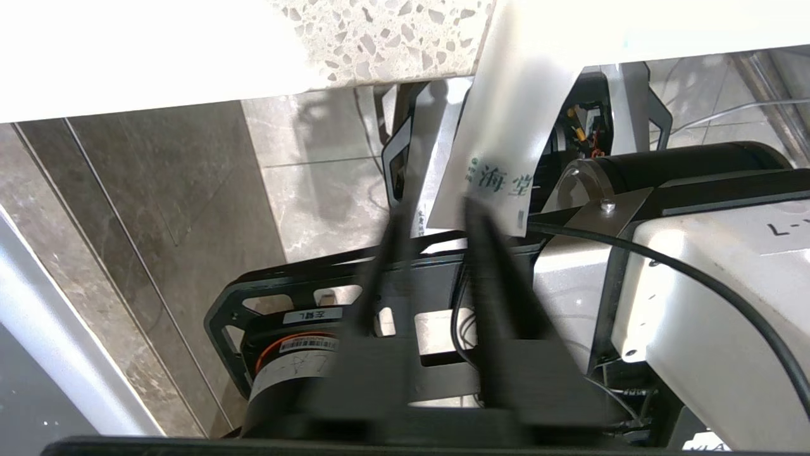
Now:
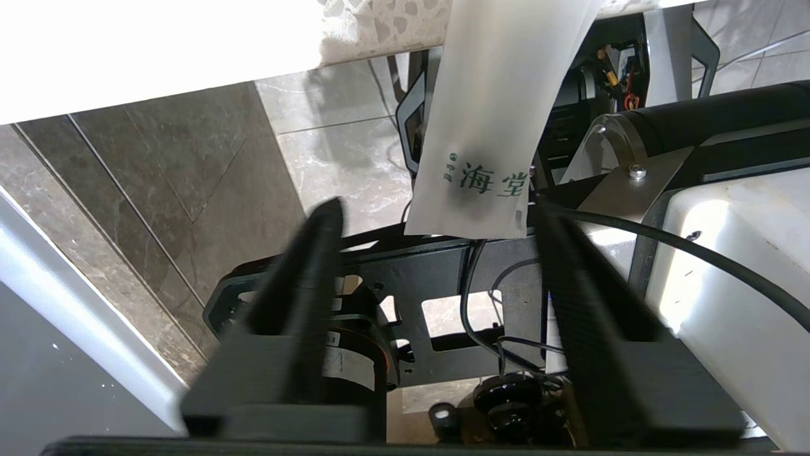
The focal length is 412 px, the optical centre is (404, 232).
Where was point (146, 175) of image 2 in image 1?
[137, 194]
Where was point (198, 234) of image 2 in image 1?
[180, 257]
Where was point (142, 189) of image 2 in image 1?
[131, 208]
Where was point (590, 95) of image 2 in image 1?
[561, 148]
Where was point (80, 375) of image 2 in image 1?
[36, 401]
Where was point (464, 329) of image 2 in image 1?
[454, 345]
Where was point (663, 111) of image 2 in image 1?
[628, 158]
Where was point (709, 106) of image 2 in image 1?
[665, 157]
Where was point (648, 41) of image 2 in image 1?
[611, 104]
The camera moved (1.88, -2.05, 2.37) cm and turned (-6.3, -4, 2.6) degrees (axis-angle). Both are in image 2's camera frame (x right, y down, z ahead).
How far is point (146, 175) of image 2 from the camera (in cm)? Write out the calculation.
In image 1: (137, 194)
Lens distortion: small
With the camera's turn undone = (137, 194) rotated by (6.3, 4, -2.6) degrees = (170, 162)
Shift in x = 170 - 146 = 24 px
Pixels from centre = 170 - 404 = -234 px
Depth = (focal length * move right - pixels from centre * move ahead) / shift = (412 * 1.88 - (-234) * 2.37) / 24 = (774.56 - (-554.58)) / 24 = 1329.14 / 24 = 55.4 cm
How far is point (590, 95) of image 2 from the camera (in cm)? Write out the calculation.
In image 1: (561, 148)
Lens distortion: small
With the camera's turn undone = (561, 148) rotated by (6.3, 4, -2.6) degrees = (595, 88)
Shift in y = 88 - 95 = -7 px, too small to triangulate
Depth by eye ~ 80.3 cm
